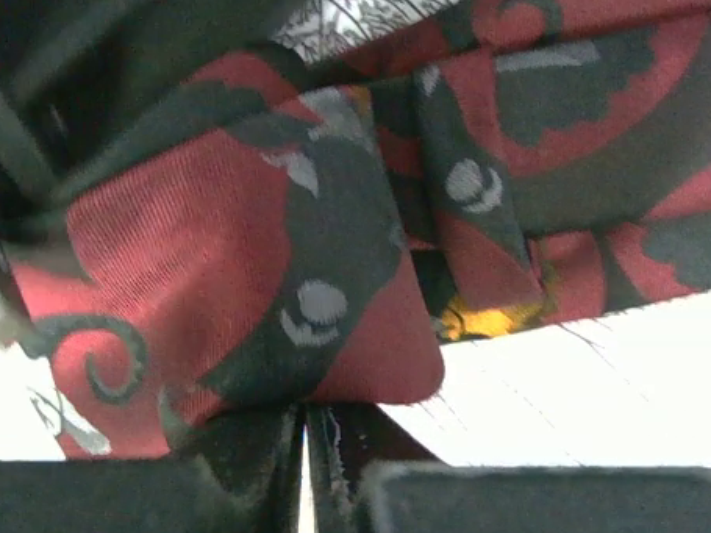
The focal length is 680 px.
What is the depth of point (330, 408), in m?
0.099
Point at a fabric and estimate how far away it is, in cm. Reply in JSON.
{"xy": [661, 127], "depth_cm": 10.9}
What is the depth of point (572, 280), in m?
0.124
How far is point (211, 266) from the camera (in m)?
0.097
